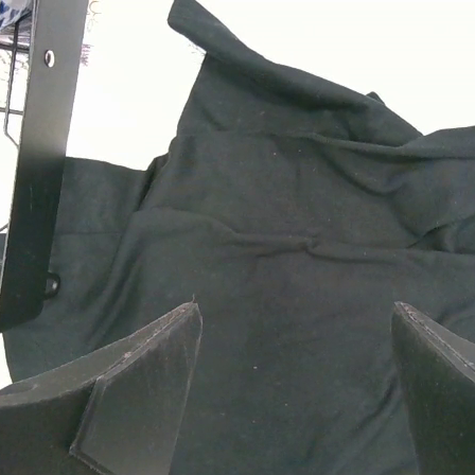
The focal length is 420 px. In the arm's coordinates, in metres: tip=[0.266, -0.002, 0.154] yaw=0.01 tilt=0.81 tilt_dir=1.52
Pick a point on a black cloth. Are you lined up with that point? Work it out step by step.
Black cloth: pixel (296, 209)
Where the gripper would land if lowered vertically: (284, 274)
Error right in the image ≈ 0.007 m
Error up in the image ≈ 0.043 m
Image right, in the arm's axes = (cos(yaw), sin(yaw)) = (cos(0.01), sin(0.01)) = (1.000, 0.010)
Image up, in the arm's axes = (-sin(yaw), cos(yaw)) = (-0.010, 1.000)
Move = error right · image right + error up · image up = 0.007 · (1.000, 0.010) + 0.043 · (-0.010, 1.000) = (0.007, 0.043) m
New position = tip + move = (0.266, -0.002) + (0.007, 0.043) = (0.273, 0.041) m
Distance to move = √(0.007² + 0.043²) = 0.044 m
Lined up (within 0.02 m)? 0.044 ≥ 0.02, so no
